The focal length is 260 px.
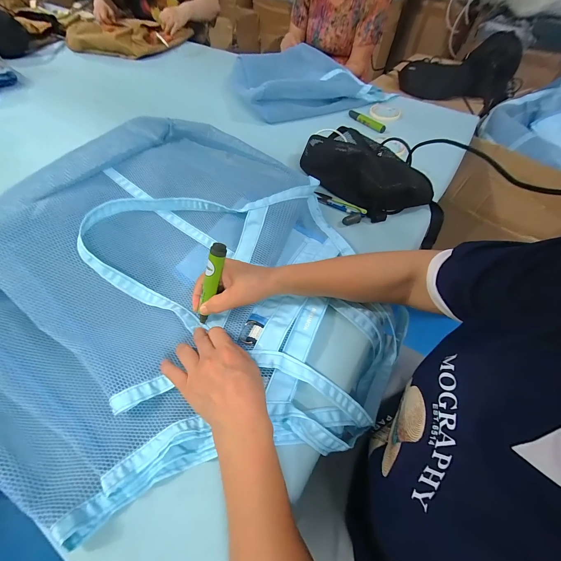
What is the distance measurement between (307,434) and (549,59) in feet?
8.54

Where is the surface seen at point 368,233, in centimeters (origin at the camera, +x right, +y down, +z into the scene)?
(16.4, -8.8, 48.5)

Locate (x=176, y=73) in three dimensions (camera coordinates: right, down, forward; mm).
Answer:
(-354, -705, 881)

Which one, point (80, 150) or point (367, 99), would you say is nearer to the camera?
point (80, 150)

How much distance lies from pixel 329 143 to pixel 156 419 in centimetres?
58.9

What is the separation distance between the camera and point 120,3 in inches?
46.10

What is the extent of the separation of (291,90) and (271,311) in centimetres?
65.1

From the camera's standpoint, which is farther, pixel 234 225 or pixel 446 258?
pixel 234 225

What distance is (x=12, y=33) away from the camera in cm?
88.4

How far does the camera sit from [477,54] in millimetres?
897

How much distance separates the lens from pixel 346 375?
0.34 meters

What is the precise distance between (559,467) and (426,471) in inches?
3.83

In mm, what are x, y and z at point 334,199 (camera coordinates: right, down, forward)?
(111, -165, 532)

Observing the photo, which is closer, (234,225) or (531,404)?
(531,404)

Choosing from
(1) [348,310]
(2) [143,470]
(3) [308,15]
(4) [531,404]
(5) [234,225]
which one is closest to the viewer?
(4) [531,404]

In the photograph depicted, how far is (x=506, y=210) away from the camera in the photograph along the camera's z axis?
2.627 feet

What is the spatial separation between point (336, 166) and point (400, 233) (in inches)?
7.29

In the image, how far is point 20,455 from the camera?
26.1cm

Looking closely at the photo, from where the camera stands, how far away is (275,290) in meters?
0.33

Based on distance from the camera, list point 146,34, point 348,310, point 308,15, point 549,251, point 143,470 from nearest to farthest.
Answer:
point 549,251, point 143,470, point 348,310, point 146,34, point 308,15

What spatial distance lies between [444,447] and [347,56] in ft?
4.68

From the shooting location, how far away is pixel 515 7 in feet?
5.15

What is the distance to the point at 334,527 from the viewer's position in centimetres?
40.1
